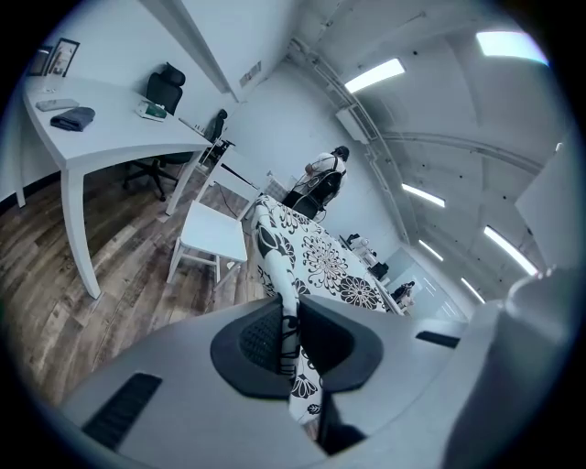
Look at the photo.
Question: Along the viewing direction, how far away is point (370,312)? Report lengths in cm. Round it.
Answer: 7

